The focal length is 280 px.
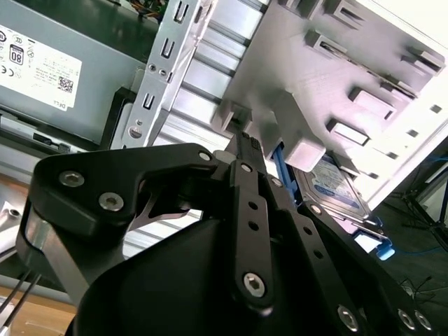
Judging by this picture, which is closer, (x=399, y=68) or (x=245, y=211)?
(x=245, y=211)

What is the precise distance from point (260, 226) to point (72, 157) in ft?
0.197

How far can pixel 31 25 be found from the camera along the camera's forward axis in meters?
0.178

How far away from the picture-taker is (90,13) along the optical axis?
29.6cm

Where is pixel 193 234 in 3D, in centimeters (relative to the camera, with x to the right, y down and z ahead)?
(-0.9, 2.0, 8.1)

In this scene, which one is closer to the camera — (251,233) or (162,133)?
(251,233)

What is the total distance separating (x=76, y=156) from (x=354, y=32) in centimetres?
33.1

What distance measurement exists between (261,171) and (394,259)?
193.8cm

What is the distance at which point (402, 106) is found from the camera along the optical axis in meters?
0.351

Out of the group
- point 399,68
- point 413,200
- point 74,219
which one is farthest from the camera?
point 413,200

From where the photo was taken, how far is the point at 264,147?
37.5 cm

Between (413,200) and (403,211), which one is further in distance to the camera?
(403,211)

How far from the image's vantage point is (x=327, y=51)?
0.984 feet

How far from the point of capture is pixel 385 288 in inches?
3.43

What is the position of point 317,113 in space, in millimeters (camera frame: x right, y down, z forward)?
(123, -69, 362)

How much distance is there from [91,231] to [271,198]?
0.232 ft

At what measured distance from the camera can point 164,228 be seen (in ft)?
1.608

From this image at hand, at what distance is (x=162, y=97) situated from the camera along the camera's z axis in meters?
0.185

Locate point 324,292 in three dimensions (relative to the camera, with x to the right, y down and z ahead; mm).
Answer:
(25, 32, 69)

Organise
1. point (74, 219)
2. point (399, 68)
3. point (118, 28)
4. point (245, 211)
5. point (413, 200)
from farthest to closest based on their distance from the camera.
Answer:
1. point (413, 200)
2. point (399, 68)
3. point (118, 28)
4. point (245, 211)
5. point (74, 219)

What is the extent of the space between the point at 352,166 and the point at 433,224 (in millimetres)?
999

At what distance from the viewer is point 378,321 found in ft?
0.269

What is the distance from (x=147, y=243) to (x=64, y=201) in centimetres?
47.8
